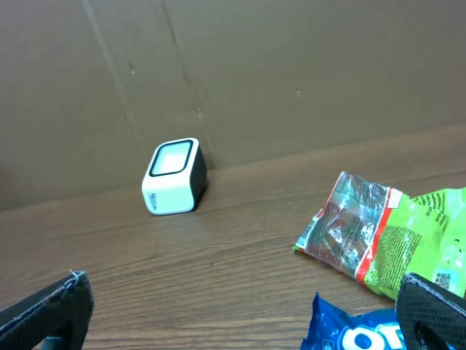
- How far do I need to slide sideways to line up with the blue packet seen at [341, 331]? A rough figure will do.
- right by 7 cm
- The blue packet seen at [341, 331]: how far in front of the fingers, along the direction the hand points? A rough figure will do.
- 9 cm
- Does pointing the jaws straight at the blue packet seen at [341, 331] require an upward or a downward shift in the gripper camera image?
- down
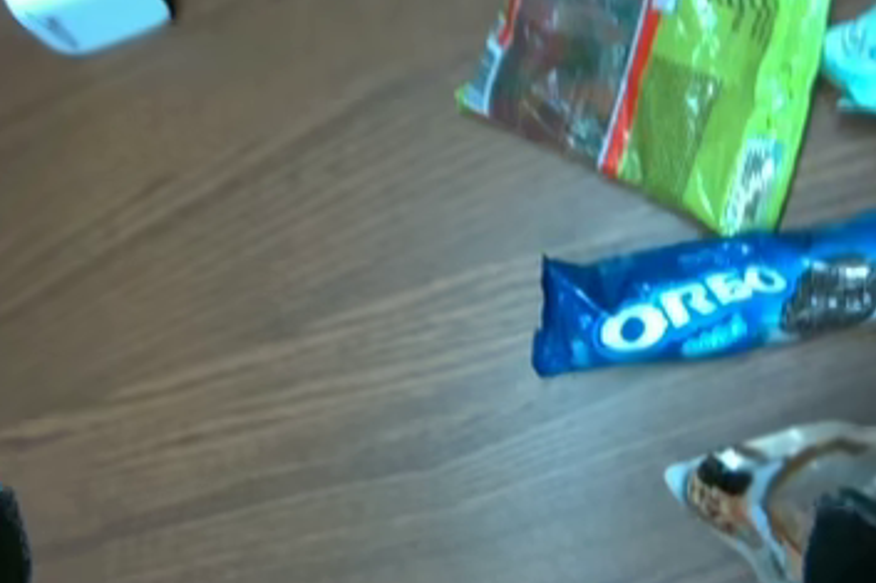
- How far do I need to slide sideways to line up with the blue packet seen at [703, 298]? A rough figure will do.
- right by 13 cm
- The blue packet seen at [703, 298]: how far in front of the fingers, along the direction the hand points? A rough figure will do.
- 24 cm
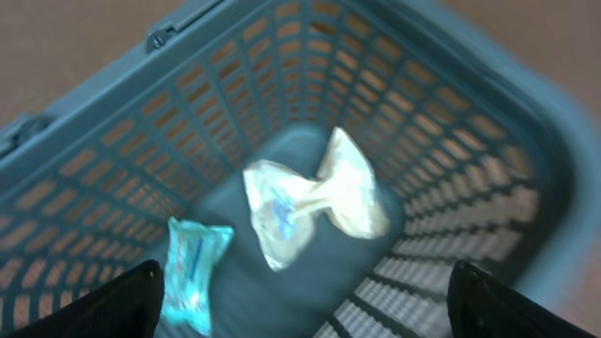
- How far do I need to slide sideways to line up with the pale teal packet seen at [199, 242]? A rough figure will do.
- left by 13 cm
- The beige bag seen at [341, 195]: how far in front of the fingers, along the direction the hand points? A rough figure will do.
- 26 cm
